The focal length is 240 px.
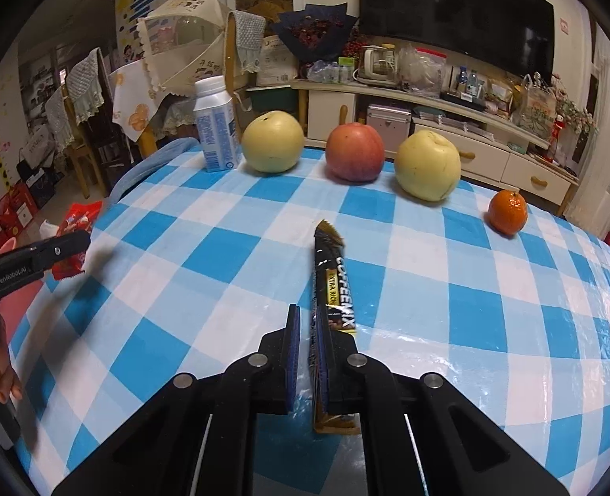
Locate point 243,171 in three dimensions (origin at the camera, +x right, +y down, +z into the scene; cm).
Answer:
(-8.4, -10.5, 31.8)

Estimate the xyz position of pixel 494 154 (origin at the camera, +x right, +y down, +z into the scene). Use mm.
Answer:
(975, -493, 914)

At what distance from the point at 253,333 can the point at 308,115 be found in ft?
4.200

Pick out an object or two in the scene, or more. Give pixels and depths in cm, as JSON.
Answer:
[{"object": "long black coffee mix stick", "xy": [333, 282], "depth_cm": 15.5}]

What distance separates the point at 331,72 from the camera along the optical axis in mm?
969

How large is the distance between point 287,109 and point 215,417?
1.479m

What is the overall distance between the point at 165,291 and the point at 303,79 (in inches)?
52.22

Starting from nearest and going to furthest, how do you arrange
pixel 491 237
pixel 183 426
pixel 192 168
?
pixel 183 426, pixel 491 237, pixel 192 168

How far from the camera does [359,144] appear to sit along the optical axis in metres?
0.246

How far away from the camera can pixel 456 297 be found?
16.4 cm

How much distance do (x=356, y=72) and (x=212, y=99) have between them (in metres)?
1.127

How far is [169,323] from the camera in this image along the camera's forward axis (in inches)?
6.19

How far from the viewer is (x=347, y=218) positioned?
0.236m

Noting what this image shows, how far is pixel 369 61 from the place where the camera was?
88.7 cm

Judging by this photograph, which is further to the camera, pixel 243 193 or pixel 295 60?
pixel 295 60

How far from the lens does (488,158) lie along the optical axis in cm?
94.0

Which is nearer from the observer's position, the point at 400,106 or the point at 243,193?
the point at 243,193

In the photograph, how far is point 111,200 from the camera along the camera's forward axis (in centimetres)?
31.1
